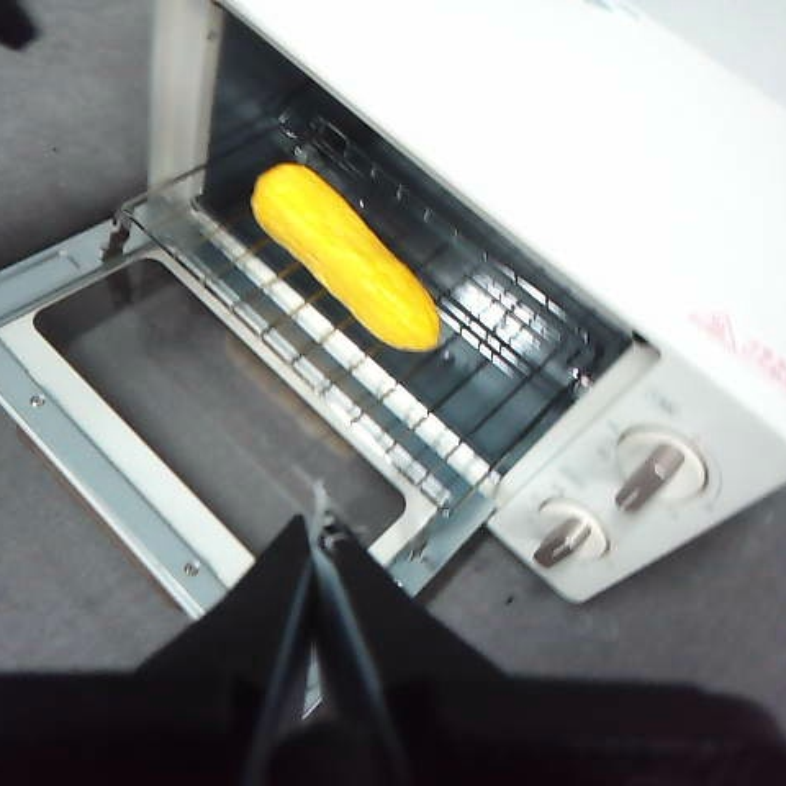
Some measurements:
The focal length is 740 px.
From the glossy yellow corn cob located at <307, 216> to the oven located at <619, 388>: what is the 3D move in camera-relative left/right, up/down and forward/back?
0.129 m to the right, 0.091 m down, 0.086 m back
Does the glossy yellow corn cob located at <307, 216> come in narrower than 0.085 m? Yes or no?
Yes
